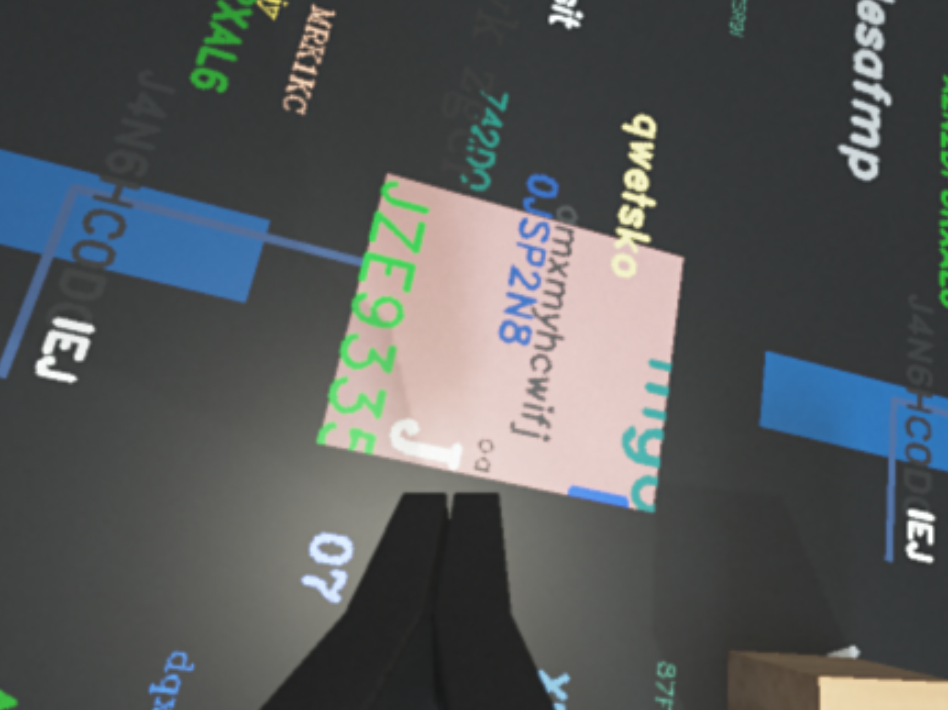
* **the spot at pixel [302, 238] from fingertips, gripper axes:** Left by 3.0 centimetres, then up by 4.3 centimetres, then forward by 4.0 centimetres.
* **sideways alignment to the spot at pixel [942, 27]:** Right by 12.3 centimetres.
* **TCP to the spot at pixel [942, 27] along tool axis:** 11.2 centimetres.
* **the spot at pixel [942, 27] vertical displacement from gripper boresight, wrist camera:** Up by 9.0 centimetres.
